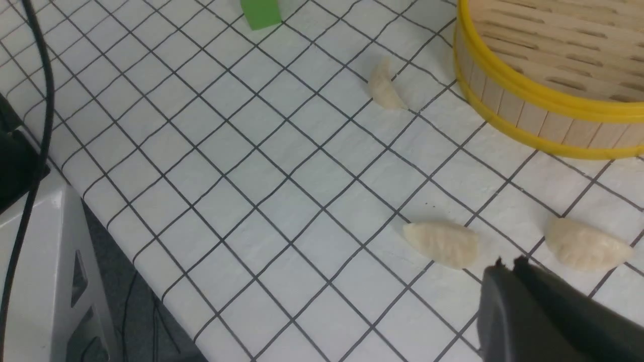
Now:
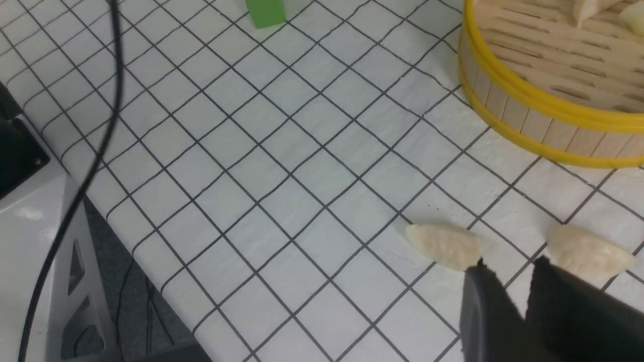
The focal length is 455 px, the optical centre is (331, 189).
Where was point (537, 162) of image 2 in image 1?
[534, 156]
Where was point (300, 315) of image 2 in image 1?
[299, 320]
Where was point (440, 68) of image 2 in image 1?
[436, 63]
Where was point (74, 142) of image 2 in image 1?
[73, 152]
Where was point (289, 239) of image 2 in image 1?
[287, 242]
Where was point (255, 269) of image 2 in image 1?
[255, 274]
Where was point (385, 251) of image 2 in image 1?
[383, 251]
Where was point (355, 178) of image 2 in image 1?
[352, 178]
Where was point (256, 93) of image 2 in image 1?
[253, 95]
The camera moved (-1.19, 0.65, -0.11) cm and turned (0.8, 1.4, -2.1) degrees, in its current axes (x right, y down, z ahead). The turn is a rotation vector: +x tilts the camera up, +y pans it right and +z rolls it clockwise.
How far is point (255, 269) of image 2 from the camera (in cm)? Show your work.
Match in image 1: (255, 274)
Lens distortion: small
Without the rotation = (255, 274) rotated by (-0.8, -1.4, 2.1) degrees = (240, 278)
Parallax in x = 240 - 255 = -15 px
Pixels from centre = 240 - 331 = -91 px
Depth = (focal length * move right - pixels from centre * move ahead) / parallax = (455 * (-1.19) - (-91) * (-0.11)) / (-15) = (-541.45 - 10.01) / (-15) = -551.46 / (-15) = 36.8 cm
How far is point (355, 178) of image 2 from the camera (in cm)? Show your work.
Match in image 1: (352, 178)
Lens distortion: small
Without the rotation = (352, 178) rotated by (-0.8, -1.4, 2.1) degrees = (341, 185)
Parallax in x = 341 - 355 = -14 px
Pixels from centre = 341 - 331 = 10 px
Depth = (focal length * move right - pixels from centre * move ahead) / parallax = (455 * (-1.19) - 10 * (-0.11)) / (-14) = (-541.45 - (-1.1)) / (-14) = -540.35 / (-14) = 38.6 cm
